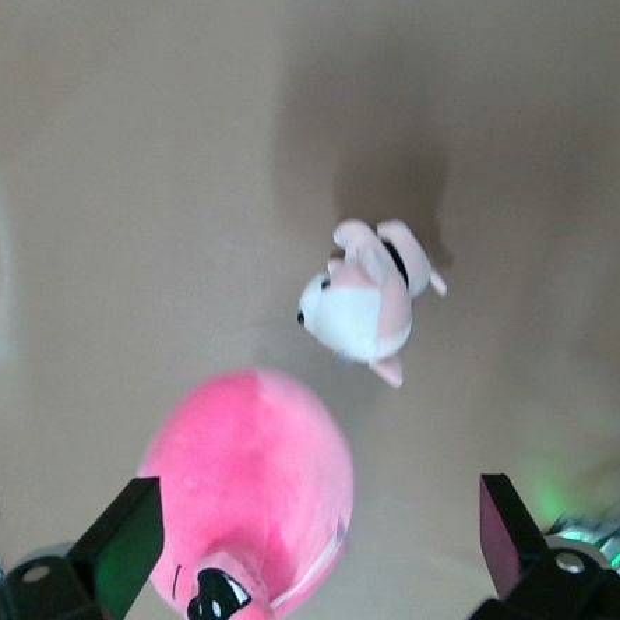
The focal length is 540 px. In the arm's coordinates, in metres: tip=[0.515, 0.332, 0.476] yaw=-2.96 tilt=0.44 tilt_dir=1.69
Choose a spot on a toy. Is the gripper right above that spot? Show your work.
Toy: at (355, 306)
Spot straight below the gripper: (353, 105)
Error right in the picture ≈ 0.003 m
Error up in the picture ≈ -0.155 m
Picture right, in the arm's axes = (cos(yaw), sin(yaw)) = (cos(-2.96), sin(-2.96)) = (-0.984, -0.181)
Picture up, in the arm's axes = (-sin(yaw), cos(yaw)) = (0.181, -0.984)
Move = error right · picture right + error up · picture up = 0.003 · (-0.984, -0.181) + (-0.155) · (0.181, -0.984) = (-0.031, 0.152) m
New position = tip + move = (0.515, 0.332) + (-0.031, 0.152) = (0.484, 0.484) m
Length of the move = √((-0.031)² + 0.152²) = 0.155 m
Lined up (within 0.02 m)? 0.155 ≥ 0.02, so no
